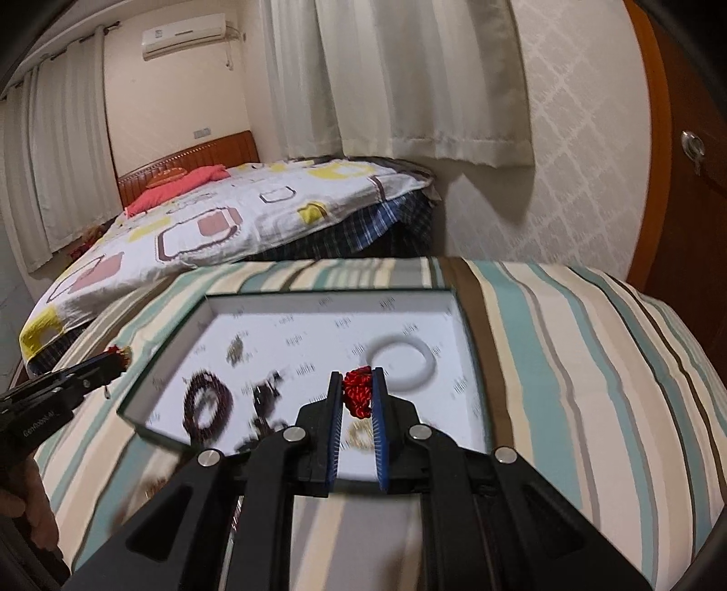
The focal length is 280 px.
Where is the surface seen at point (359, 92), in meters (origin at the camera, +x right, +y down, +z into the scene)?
(0.018, -0.848, 0.832)

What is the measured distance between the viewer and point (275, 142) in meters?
1.971

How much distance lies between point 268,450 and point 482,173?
915 mm

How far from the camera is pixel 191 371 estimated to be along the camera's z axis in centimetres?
28.0

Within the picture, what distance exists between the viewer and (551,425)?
0.177 metres

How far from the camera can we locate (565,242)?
60.3 centimetres

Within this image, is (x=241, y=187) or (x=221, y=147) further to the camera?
(x=221, y=147)

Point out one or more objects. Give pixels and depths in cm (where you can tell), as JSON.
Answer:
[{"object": "white bangle", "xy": [399, 361]}, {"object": "wooden headboard", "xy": [190, 156], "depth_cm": 195.4}, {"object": "red pillow", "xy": [176, 186], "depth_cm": 166.2}, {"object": "shallow green box", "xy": [467, 347], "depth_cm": 23.7}, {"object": "dark red bead bracelet", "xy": [206, 407]}]

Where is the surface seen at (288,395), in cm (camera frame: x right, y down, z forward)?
(-6.2, 7.8, 24.6)

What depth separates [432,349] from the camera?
0.271 meters

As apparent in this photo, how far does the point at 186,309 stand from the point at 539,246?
2.926ft

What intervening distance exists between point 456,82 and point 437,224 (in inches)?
21.75

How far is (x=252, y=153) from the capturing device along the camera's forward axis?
2287 mm

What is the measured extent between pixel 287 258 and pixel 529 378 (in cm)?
68.5

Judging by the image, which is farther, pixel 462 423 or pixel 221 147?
pixel 221 147

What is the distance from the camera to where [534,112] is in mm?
477

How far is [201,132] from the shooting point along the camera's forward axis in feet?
6.371

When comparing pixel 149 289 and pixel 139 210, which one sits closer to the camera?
pixel 149 289
